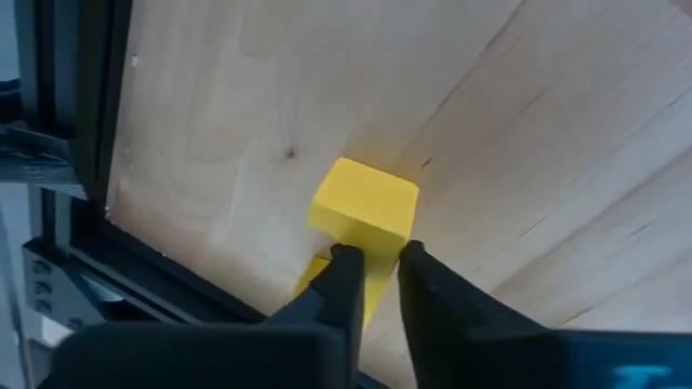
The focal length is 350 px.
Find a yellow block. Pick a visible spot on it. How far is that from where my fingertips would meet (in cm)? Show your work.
Where the fingertips would meet: pixel (381, 259), depth ~ 11.0 cm
Yellow block: pixel (363, 203), depth ~ 10.1 cm
Ahead = object depth - fingertip depth = 10.1 - 11.0 = -0.9 cm
Right of the fingertips ~ -0.6 cm
Down from the fingertips ~ -1.7 cm
Straight-line distance = sqrt(ahead**2 + right**2 + down**2) = sqrt((-0.9)**2 + (-0.6)**2 + (-1.7)**2) = 2.0 cm
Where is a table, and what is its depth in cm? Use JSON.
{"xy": [562, 162], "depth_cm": 9.9}
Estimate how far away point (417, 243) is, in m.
0.099
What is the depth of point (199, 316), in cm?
17.2
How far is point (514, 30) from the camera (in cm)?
8.6
